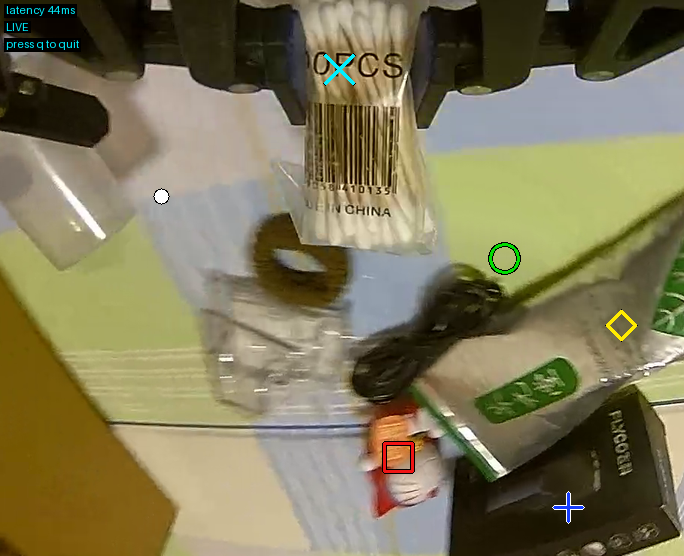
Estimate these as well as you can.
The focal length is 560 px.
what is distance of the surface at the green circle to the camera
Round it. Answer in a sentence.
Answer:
The scene depth at the surface at the green circle is 25 centimeters.
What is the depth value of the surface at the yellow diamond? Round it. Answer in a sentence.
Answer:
The surface at the yellow diamond appears at a camera distance of 22 centimeters.
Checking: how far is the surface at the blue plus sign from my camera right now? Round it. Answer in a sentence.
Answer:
Relative to the camera, the surface at the blue plus sign sits at a depth of 26 centimeters.
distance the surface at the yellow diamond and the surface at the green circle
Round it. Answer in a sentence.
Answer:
A string stretched from the surface at the yellow diamond to the surface at the green circle would measure 6 centimeters.
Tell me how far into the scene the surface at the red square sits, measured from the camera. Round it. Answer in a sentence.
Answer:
Measured from the camera, the surface at the red square is 30 centimeters away.
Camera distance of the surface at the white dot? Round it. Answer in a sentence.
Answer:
The range from the camera to the surface at the white dot is 26 centimeters.
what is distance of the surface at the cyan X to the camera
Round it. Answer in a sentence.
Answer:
The surface at the cyan X has a depth from the camera of 14 centimeters.
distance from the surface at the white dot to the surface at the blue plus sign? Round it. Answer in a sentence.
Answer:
Taking depth into account, the surface at the white dot and the surface at the blue plus sign are 26 centimeters apart.
